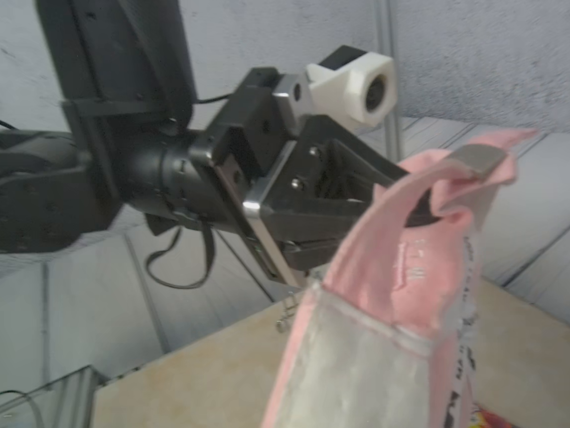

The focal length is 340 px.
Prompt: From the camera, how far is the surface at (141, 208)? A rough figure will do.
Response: 22 cm

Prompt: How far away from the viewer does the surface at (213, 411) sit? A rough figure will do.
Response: 47 cm

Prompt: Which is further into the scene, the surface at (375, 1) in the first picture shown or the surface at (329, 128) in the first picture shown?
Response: the surface at (375, 1) in the first picture shown

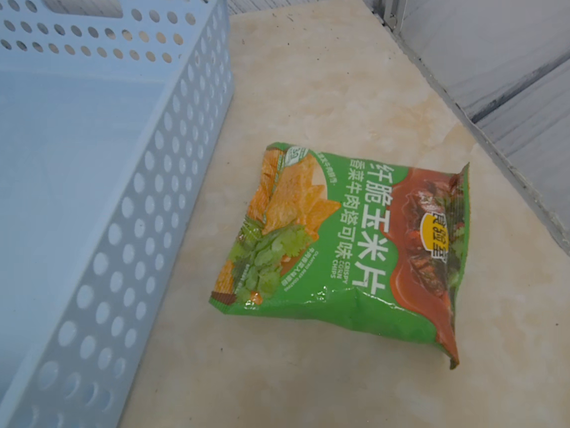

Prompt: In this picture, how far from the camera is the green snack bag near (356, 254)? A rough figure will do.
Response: 17 cm

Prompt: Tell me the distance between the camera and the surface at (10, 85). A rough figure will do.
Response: 33 cm

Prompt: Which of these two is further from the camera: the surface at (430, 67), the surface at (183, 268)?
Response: the surface at (430, 67)

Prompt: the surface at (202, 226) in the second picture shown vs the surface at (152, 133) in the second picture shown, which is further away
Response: the surface at (202, 226) in the second picture shown

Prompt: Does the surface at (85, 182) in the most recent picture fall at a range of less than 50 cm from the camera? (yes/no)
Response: yes

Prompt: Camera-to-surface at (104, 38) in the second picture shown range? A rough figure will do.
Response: 30 cm

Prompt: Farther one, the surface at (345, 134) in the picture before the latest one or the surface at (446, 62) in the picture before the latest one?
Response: the surface at (446, 62) in the picture before the latest one

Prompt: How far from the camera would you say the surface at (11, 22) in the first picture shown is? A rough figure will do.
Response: 47 cm

